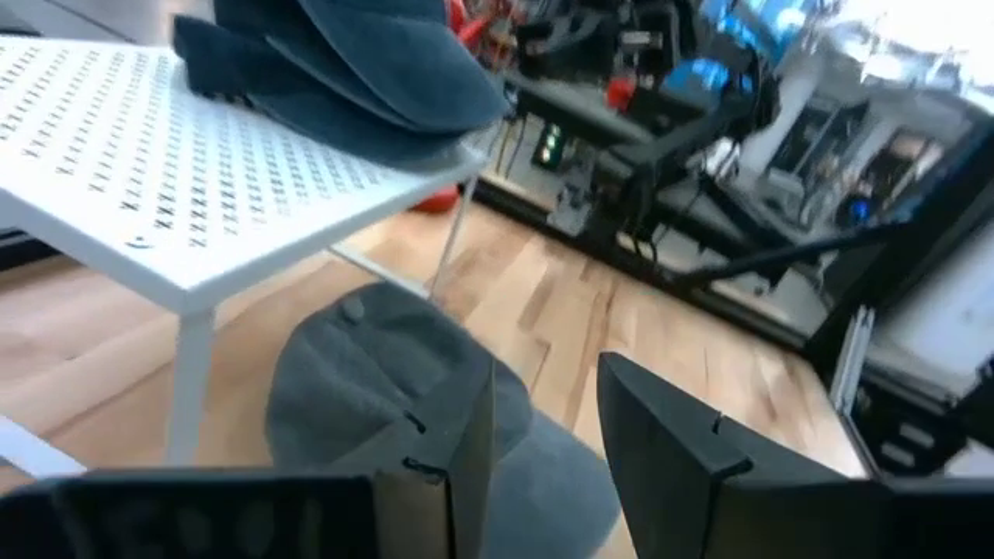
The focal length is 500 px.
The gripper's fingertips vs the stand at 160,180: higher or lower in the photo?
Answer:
Lower
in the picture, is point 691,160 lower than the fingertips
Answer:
No
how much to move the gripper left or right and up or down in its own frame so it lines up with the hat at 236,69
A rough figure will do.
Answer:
Left 0.17m and up 0.08m
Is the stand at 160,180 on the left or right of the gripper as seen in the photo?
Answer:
Left
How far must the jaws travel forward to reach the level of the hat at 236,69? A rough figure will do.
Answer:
0.23m
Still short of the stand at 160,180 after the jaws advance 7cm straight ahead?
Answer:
Yes
